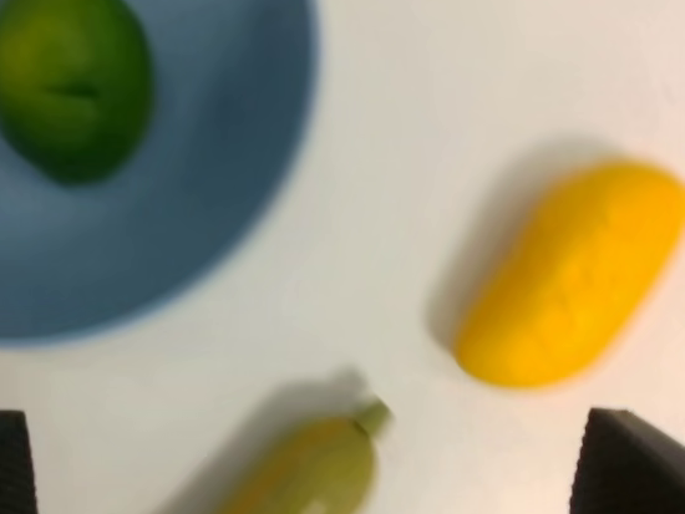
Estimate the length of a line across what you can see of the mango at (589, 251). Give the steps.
Real size ≈ 10.7 cm
Opposite edges: (501, 385), (648, 164)
Size in pixels = √((648 − 501)² + (385 − 164)²) = 265 px
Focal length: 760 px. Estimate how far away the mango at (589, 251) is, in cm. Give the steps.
Depth = focal length × real size / size in pixels = 760 × 10.7 / 265 = 30.7 cm
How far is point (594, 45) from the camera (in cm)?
35.8
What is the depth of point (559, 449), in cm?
34.6
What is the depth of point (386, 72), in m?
0.355
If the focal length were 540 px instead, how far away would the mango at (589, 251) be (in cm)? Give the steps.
Depth = focal length × real size / size in pixels = 540 × 10.7 / 265 = 21.8 cm
